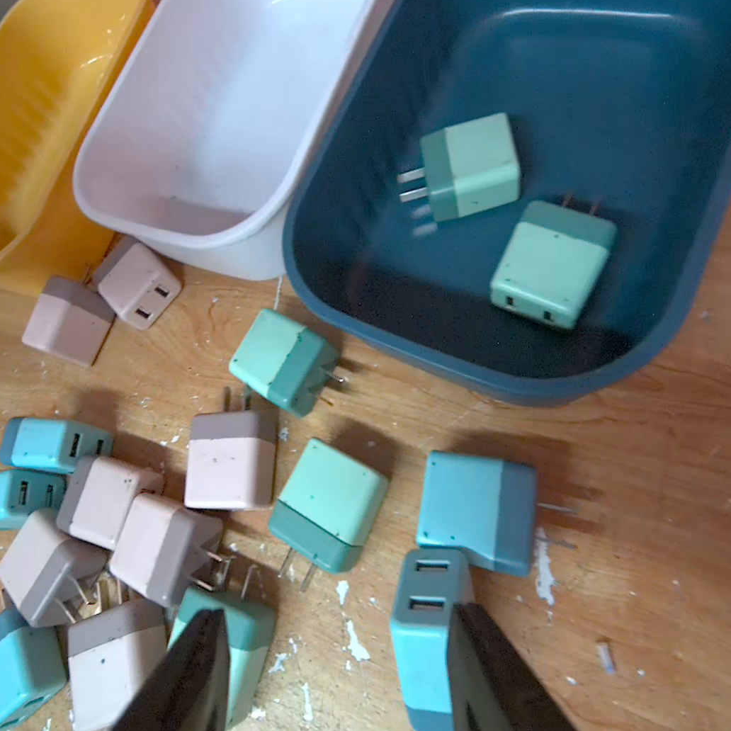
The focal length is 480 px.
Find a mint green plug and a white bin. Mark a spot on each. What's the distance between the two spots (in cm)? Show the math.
Mint green plug: at (542, 283), depth ≈ 21.3 cm
White bin: at (207, 129), depth ≈ 36.5 cm
Gap across the image ≈ 23.2 cm
Depth gap = 36.5 - 21.3 = 15.2 cm
Total distance = sqrt(gap across the image^2 + depth gap^2) = sqrt(23.2^2 + 15.2^2) = 27.7 cm
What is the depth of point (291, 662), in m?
0.226
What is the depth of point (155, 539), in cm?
23.7
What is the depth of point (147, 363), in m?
0.315
